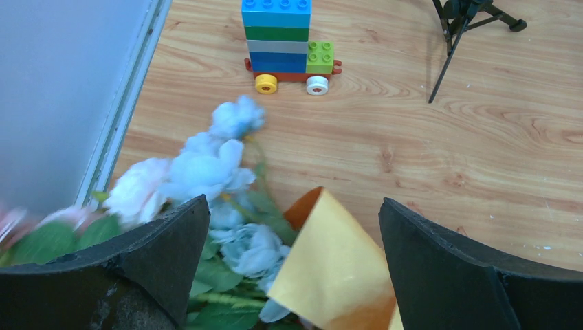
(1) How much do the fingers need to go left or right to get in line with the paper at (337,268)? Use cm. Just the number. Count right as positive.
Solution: 3.1
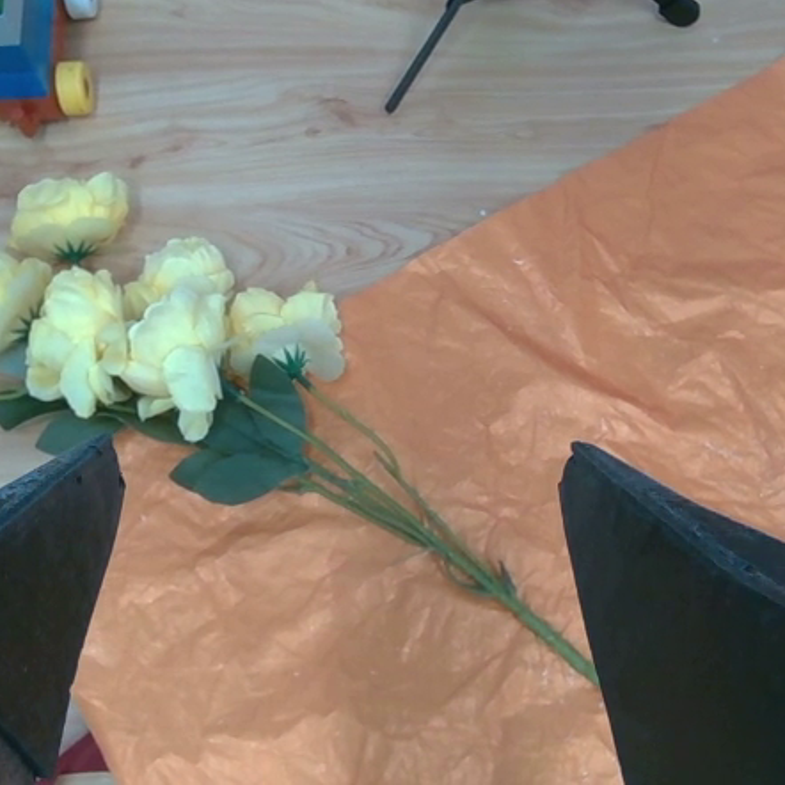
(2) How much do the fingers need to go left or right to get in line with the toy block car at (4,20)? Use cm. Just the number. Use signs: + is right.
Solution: -15.2
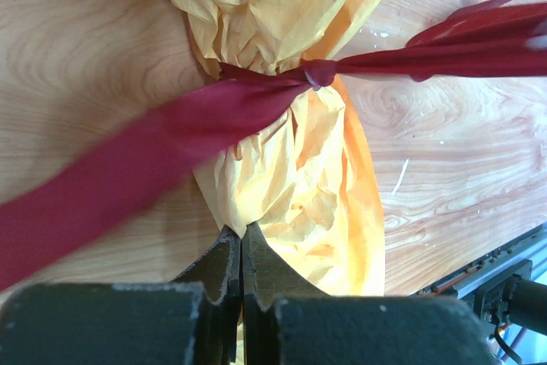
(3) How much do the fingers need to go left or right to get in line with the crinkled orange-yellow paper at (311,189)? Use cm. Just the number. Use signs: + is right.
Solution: 3.3
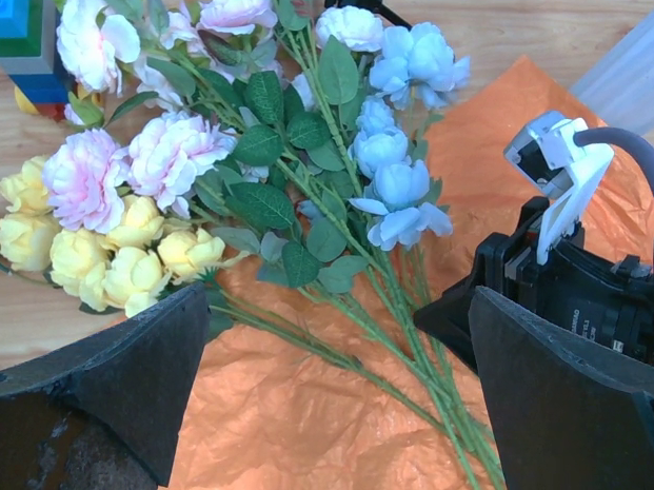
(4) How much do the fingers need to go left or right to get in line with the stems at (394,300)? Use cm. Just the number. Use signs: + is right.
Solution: 4.3
